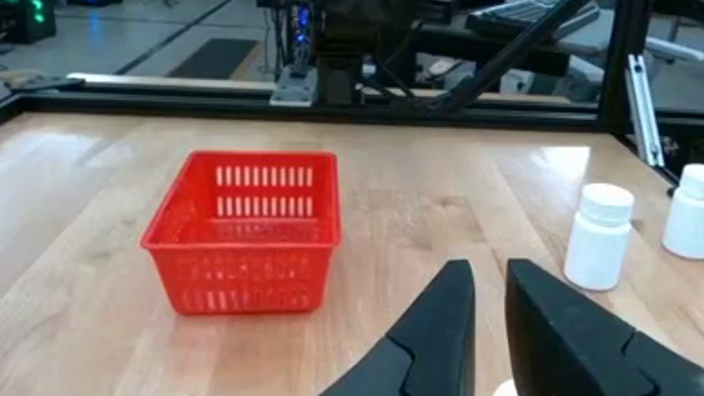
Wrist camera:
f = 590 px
<question>what is distance of the point at column 102, row 378 to the camera
Give it in mm. Digits only.</question>
<answer>336</answer>
<question>what is distance of the point at column 209, row 57 to the camera
Give it in mm. Digits only.</question>
<answer>3735</answer>
<question>what is distance of the point at column 78, row 206 to the camera
Give it in mm. Digits only.</question>
<answer>522</answer>
<question>what is distance of the point at column 62, row 120 to the camera
Give it in mm. Digits only.</question>
<answer>710</answer>
